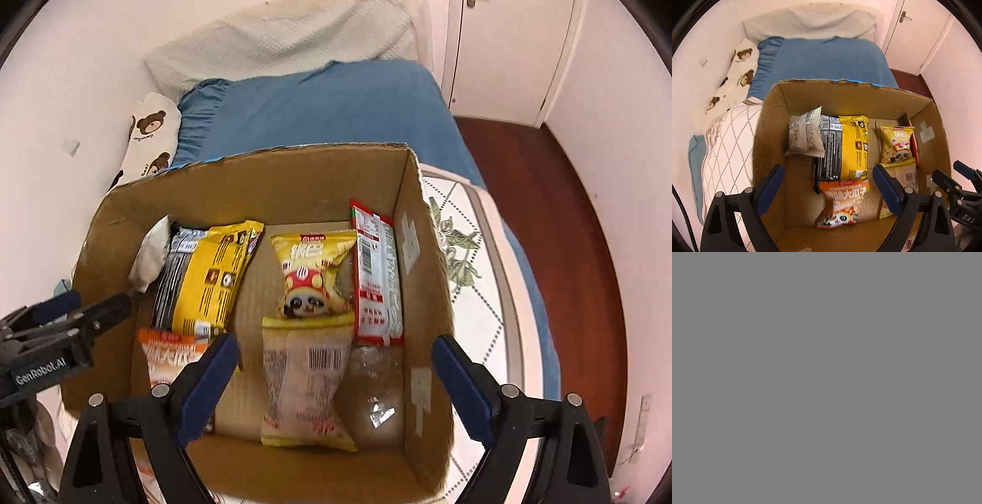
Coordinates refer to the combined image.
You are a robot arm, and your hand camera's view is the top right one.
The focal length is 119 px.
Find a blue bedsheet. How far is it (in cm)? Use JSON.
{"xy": [823, 60], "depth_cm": 87.4}
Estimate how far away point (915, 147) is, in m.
0.218
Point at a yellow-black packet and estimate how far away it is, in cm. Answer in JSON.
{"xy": [846, 147], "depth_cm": 20.8}
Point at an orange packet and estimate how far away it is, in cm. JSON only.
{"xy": [842, 201], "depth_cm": 15.9}
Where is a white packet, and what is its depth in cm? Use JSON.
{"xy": [806, 134], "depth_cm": 19.5}
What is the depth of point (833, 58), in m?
0.882
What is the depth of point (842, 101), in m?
0.213
